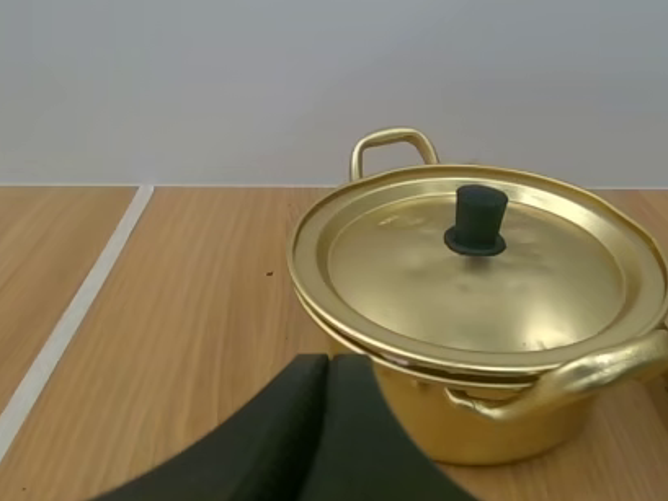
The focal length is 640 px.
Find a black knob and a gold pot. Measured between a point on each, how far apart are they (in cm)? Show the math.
Black knob: at (476, 237), depth ≈ 27.8 cm
Gold pot: at (505, 296), depth ≈ 25.9 cm
Offset in the image plane ≈ 2.6 cm
Depth offset = 27.8 − 25.9 = 1.9 cm
Total distance = √(offset in the image plane² + depth offset²) = √(2.6² + 1.9²) = 3.2 cm
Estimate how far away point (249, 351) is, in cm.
33.4
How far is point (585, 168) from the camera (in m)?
0.502
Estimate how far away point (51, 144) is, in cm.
46.7
